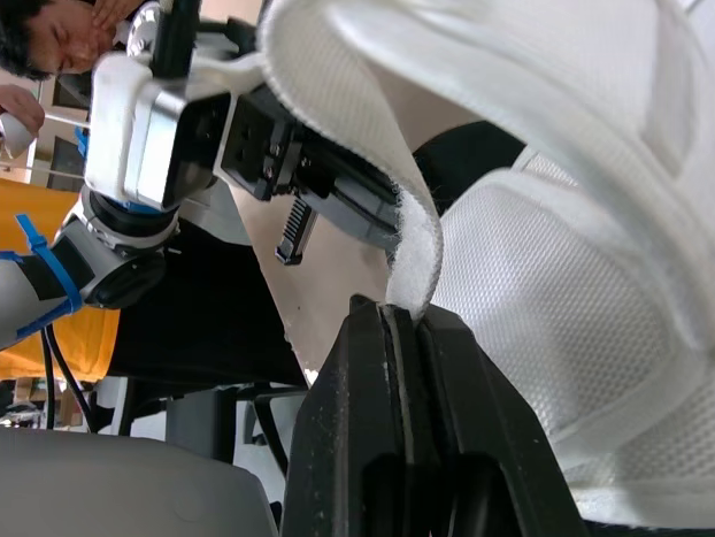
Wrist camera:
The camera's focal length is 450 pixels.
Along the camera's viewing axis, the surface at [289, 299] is 336 mm out.
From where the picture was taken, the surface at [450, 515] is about 58 mm away.
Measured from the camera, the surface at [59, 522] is 223 mm away.
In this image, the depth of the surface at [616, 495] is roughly 93 mm.
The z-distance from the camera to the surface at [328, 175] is 197 mm.
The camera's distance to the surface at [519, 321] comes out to 118 mm.
